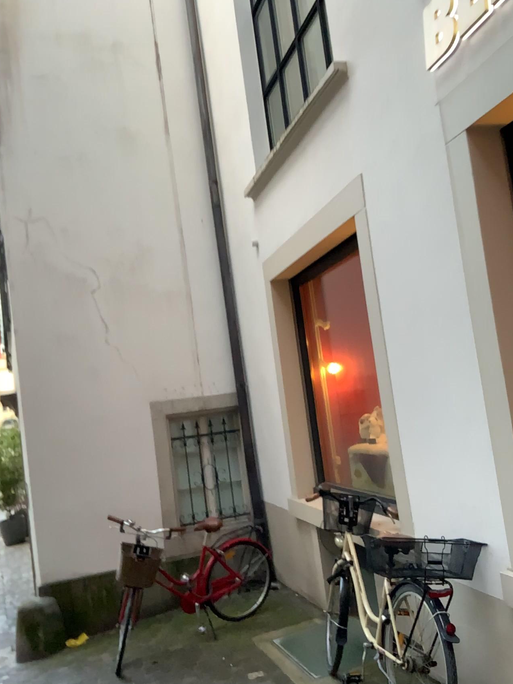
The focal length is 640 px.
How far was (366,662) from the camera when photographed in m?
3.78

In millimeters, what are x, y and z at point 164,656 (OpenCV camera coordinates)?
(-693, 2376, 4835)

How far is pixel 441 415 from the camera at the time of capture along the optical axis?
3199mm

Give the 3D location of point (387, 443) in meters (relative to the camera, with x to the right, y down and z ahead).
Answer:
(0.76, 0.59, 3.74)

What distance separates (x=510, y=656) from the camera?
284cm

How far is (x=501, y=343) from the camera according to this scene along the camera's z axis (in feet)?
9.04

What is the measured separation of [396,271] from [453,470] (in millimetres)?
1100

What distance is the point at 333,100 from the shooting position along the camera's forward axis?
4.10m

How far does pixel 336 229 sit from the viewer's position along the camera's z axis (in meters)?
4.20

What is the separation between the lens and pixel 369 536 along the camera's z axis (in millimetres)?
3375

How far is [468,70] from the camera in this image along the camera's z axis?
271 cm

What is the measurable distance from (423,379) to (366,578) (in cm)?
113

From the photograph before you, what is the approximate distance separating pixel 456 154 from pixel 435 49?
1.73 feet

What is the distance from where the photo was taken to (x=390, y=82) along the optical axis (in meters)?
3.37

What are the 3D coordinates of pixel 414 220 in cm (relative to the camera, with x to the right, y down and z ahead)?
(81, -62, 328)

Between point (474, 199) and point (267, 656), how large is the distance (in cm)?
335
